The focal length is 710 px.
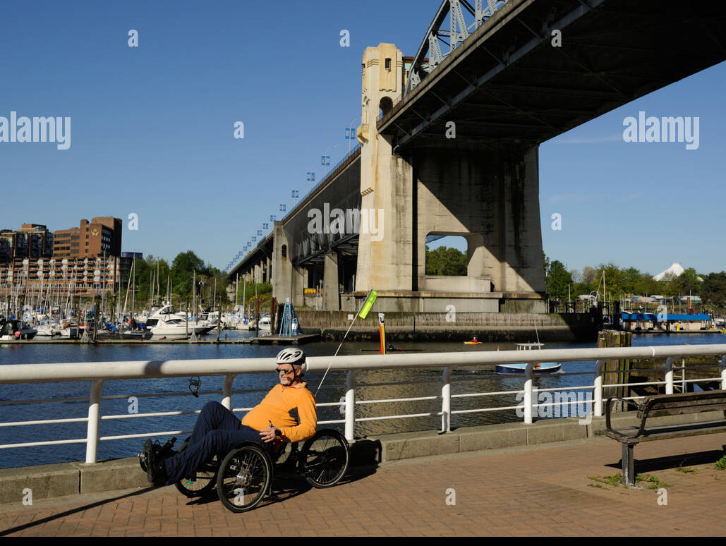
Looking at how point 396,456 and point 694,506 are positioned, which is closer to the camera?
point 694,506

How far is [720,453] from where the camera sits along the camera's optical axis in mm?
9021

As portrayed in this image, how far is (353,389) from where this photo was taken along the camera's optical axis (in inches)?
315

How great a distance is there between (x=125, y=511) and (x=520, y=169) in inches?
2318

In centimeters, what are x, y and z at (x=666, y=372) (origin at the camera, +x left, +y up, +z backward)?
(-461, -150, -1101)

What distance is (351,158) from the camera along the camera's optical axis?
67.8m

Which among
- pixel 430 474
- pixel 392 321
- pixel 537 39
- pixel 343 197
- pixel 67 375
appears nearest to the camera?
pixel 67 375

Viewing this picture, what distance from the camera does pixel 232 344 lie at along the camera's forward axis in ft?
239

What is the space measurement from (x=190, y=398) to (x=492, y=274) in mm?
38951

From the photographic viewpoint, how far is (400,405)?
1168 inches

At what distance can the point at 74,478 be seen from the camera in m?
6.48

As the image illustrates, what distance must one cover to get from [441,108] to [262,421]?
149 feet

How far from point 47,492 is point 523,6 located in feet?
104

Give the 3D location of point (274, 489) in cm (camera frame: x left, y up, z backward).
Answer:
(87, -211, -700)

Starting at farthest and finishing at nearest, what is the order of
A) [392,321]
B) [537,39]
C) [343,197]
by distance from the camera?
1. [343,197]
2. [392,321]
3. [537,39]

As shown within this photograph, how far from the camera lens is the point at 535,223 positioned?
61.6m

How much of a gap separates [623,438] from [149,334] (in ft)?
251

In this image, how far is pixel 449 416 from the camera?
8.95 meters

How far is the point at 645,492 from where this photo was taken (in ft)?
23.4

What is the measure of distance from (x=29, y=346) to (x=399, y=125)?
139 ft

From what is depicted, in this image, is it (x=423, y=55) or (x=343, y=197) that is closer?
(x=423, y=55)

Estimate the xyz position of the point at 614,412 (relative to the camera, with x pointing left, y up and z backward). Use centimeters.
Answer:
(-446, -247, -1283)

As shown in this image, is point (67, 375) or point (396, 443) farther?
point (396, 443)
